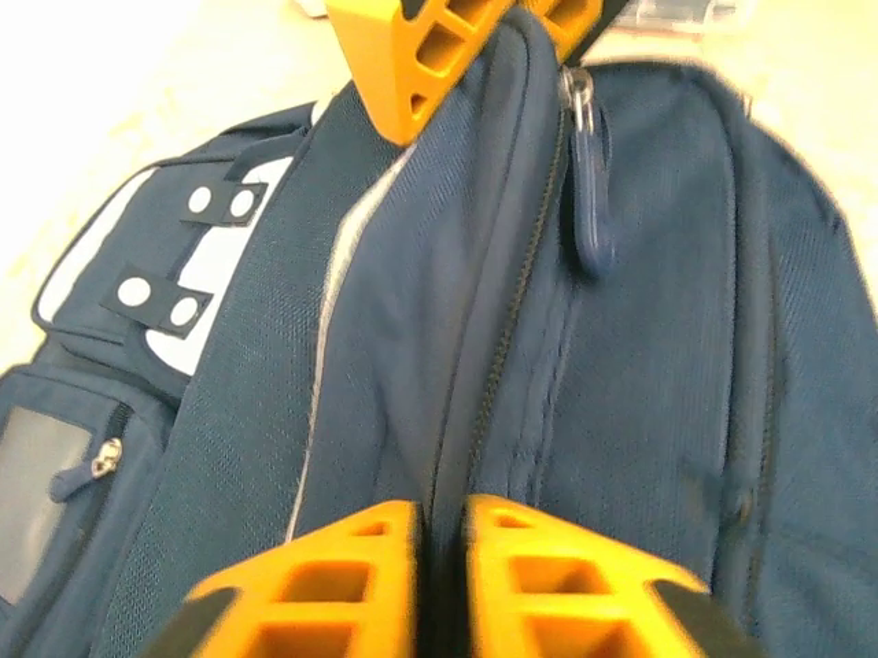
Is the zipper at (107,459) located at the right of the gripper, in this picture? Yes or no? No.
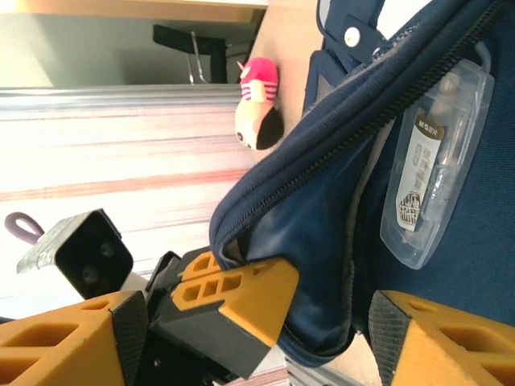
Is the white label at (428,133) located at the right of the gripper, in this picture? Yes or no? Yes.
